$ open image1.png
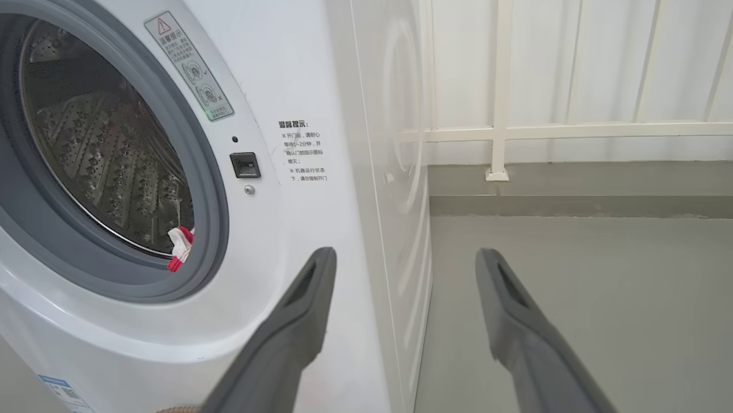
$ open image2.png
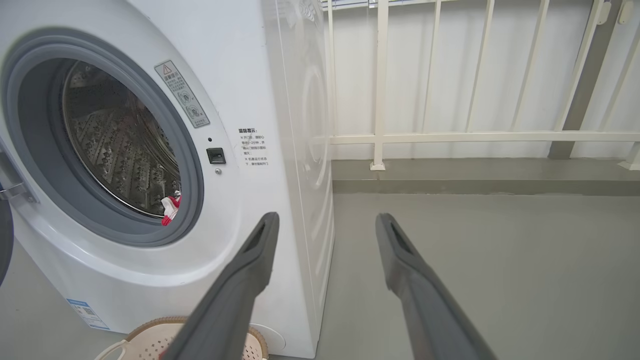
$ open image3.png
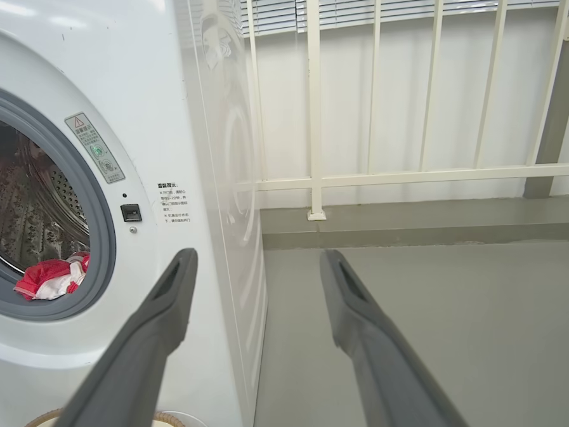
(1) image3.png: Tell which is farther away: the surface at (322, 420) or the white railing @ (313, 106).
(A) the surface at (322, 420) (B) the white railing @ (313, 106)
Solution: (B) the white railing @ (313, 106)
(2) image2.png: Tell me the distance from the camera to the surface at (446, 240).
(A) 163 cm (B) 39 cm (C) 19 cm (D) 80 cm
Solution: (D) 80 cm
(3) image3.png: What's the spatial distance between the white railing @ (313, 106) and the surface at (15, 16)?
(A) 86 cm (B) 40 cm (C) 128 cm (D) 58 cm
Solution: (A) 86 cm
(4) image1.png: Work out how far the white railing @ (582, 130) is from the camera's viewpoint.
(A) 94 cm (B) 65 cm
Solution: (A) 94 cm
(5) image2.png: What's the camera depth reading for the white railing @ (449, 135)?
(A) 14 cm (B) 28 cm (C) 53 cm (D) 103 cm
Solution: (D) 103 cm
